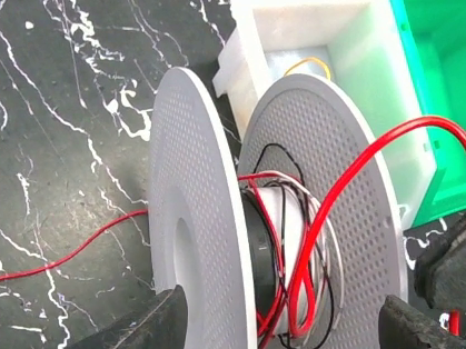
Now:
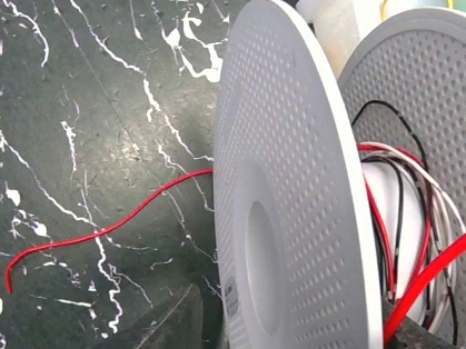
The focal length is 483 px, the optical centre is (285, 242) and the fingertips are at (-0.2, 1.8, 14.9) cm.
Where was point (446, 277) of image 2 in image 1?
[322, 260]
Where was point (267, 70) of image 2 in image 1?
[181, 117]
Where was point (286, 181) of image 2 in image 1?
[198, 199]
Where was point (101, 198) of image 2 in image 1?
[51, 236]
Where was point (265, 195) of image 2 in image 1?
[185, 211]
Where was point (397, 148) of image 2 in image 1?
[285, 173]
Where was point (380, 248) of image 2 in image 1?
[271, 241]
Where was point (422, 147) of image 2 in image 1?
[300, 170]
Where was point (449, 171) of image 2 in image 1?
[318, 184]
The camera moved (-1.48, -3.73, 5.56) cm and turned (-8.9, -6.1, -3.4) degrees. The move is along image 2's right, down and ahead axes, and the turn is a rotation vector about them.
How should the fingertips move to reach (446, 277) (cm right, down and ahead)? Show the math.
Same point in image 1: (322, 260)
Lens distortion: small
With the camera's turn undone = (322, 260) rotated by (8.9, 6.1, 3.4) degrees = (376, 188)
Disparity in y = 188 - 277 = -89 px
Pixels from centre = 188 - 242 = -54 px
Depth = (focal length * move down - pixels from centre * move ahead) / disparity = (483 * (-3.73) - (-54) * 5.56) / (-89) = (-1801.59 - (-300.24)) / (-89) = -1501.35 / (-89) = 16.9 cm
Right of the camera = (x - centre x) * depth / focal length = (446 - 285) * 16.9 / 483 = 5.6 cm
Down from the camera = (y - centre y) * depth / focal length = (277 - 242) * 16.9 / 483 = 1.2 cm
From the fingertips = (right, down, depth) - fingertips = (5.6, 1.2, 16.9) - (-0.2, 1.8, 14.9) = (5.8, -0.6, 2.0) cm
If I closed now, would that point be between the fingertips? no
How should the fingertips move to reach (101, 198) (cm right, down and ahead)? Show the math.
Same point in image 1: (51, 236)
Lens distortion: small
With the camera's turn undone = (51, 236) rotated by (8.9, 6.1, 3.4) degrees = (111, 150)
Disparity in y = 150 - 198 = -48 px
Pixels from centre = 150 - 242 = -92 px
Depth = (focal length * move down - pixels from centre * move ahead) / disparity = (483 * (-3.73) - (-92) * 5.56) / (-48) = (-1801.59 - (-511.52)) / (-48) = -1290.07 / (-48) = 26.9 cm
Right of the camera = (x - centre x) * depth / focal length = (101 - 285) * 26.9 / 483 = -10.2 cm
Down from the camera = (y - centre y) * depth / focal length = (198 - 242) * 26.9 / 483 = -2.5 cm
From the fingertips = (right, down, depth) - fingertips = (-10.2, -2.5, 26.9) - (-0.2, 1.8, 14.9) = (-10.0, -4.3, 12.0) cm
If I closed now, would that point be between the fingertips? no
